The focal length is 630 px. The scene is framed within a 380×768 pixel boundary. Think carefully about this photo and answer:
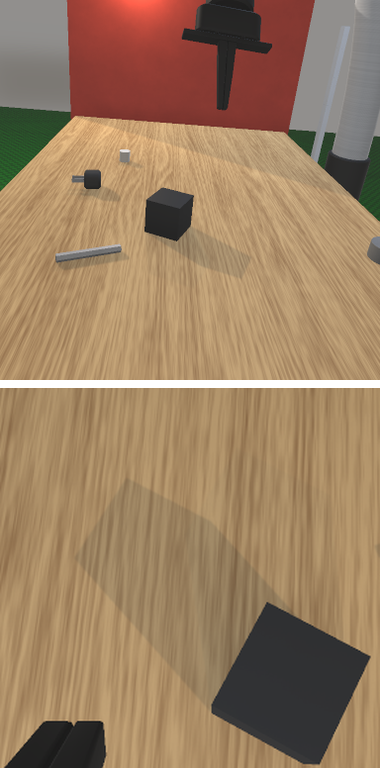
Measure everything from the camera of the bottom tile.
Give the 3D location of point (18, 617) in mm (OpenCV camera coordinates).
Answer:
(-79, 18, 303)

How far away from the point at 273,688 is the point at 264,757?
53mm

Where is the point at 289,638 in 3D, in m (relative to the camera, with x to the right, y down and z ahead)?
(0.039, 0.024, 0.248)

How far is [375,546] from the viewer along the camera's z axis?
0.305 metres

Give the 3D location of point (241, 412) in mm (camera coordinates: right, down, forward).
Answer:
(27, -87, 328)

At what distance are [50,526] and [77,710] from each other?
90mm

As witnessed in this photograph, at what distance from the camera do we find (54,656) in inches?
11.68

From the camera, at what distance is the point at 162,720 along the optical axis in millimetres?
287

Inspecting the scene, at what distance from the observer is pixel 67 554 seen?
0.310 metres

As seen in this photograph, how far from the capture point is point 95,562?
1.012 ft

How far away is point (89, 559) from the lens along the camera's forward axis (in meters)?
0.309

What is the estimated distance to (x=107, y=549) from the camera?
0.310 m

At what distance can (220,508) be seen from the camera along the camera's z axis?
0.314 meters

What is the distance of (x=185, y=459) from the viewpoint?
32.2 centimetres
